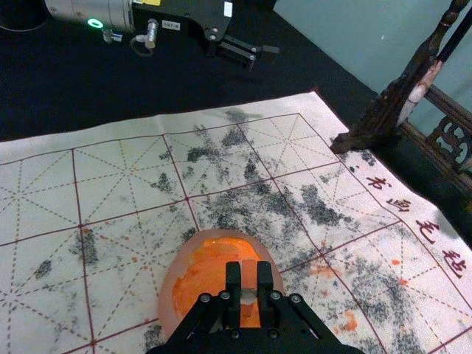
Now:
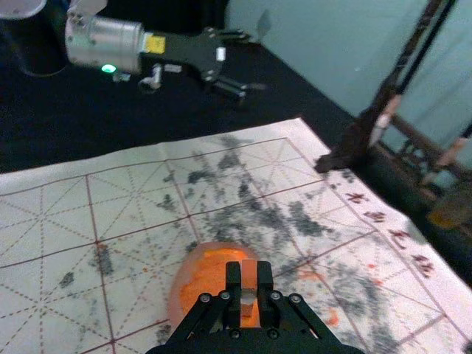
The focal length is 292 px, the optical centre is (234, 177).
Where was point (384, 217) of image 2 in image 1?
[410, 206]
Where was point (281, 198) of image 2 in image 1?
[292, 180]
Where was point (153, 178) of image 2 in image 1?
[147, 155]
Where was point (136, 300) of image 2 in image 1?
[123, 295]
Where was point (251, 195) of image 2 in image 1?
[258, 176]
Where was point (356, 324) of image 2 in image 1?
[378, 331]
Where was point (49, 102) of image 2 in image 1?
[35, 67]
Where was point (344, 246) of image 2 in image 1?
[363, 238]
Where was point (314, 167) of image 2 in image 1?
[330, 147]
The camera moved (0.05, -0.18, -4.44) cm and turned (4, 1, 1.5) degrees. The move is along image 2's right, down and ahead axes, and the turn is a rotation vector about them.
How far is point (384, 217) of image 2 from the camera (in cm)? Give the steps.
In image 1: (410, 206)
Lens distortion: small
Corrected for the turn = (410, 206) rotated by (-4, -1, -1.5) degrees = (406, 222)
Disparity in x = 406 − 384 = 22 px
Pixels from centre = 406 − 234 = 172 px
Depth = (focal length × move right − pixels from centre × move ahead) / disparity = (292 × 0.05 − 172 × (-4.44)) / 22 = (14.6 − (-763.68)) / 22 = 778.28 / 22 = 35.4 cm
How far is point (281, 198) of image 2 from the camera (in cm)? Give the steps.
In image 1: (292, 180)
Lens distortion: small
Corrected for the turn = (292, 180) rotated by (-4, -1, -1.5) degrees = (287, 199)
Disparity in x = 287 − 281 = 6 px, too small to triangulate
Depth by eye ≈ 37.2 cm
